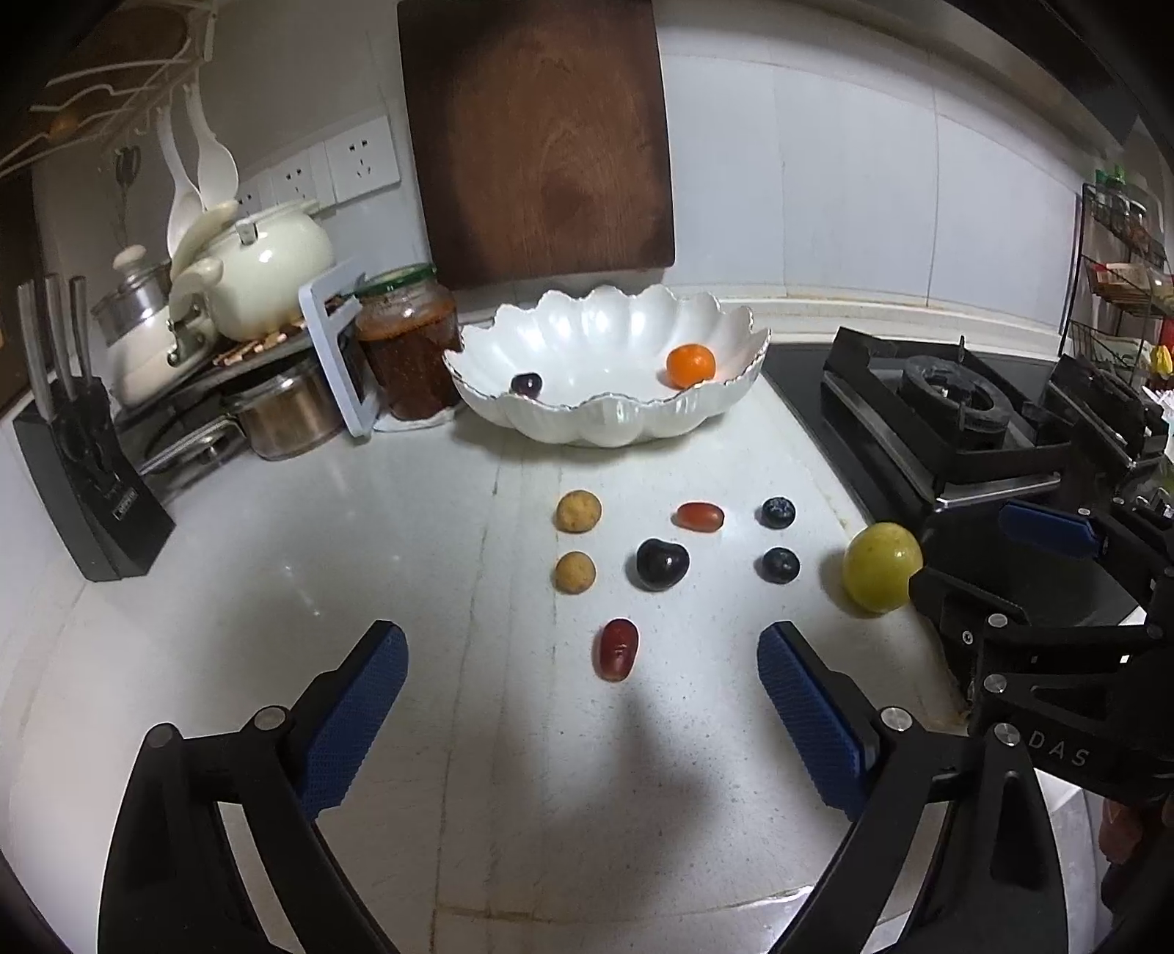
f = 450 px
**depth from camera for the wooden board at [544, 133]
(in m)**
0.348 meters

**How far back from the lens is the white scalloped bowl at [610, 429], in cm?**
29.7 centimeters

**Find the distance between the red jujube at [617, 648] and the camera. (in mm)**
205 millimeters

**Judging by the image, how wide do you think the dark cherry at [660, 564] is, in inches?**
1.2 inches

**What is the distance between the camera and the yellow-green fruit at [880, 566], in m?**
0.191 meters

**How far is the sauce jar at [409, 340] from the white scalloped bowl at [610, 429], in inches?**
8.3 inches

